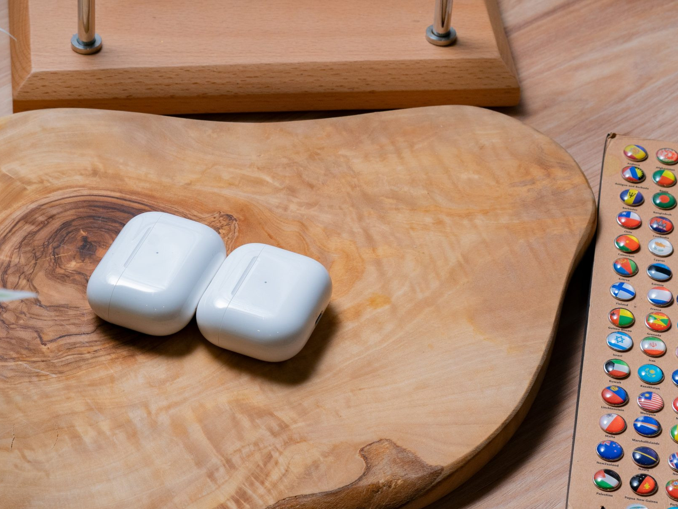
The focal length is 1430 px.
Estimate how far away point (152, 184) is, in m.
0.60
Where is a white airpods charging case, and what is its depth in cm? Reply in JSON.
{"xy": [155, 272], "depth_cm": 53.9}
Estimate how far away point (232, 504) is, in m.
0.51
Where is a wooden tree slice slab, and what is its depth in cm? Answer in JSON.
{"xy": [182, 404], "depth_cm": 53.2}
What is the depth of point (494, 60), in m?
0.66
